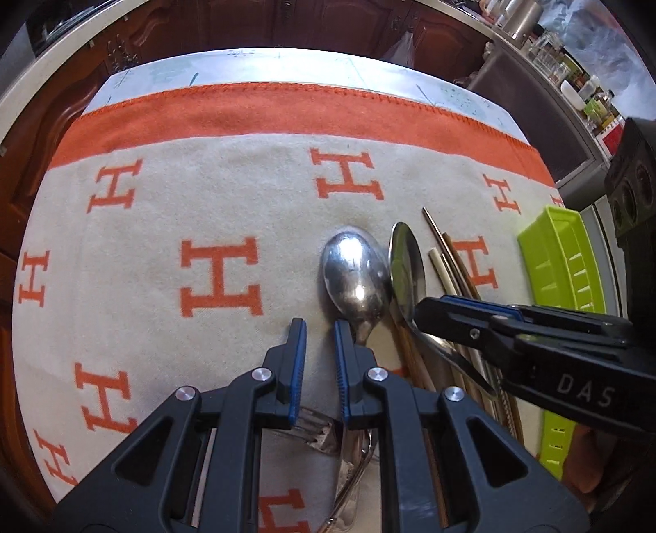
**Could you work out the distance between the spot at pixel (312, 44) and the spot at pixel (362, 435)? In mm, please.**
~961 mm.

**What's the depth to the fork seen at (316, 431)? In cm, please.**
~11.0 cm.

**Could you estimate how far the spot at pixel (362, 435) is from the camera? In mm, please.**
~109 mm.

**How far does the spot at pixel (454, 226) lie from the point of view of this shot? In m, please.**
~0.174 m.

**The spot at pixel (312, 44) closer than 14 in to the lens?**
No.

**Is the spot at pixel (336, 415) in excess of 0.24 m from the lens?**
No.

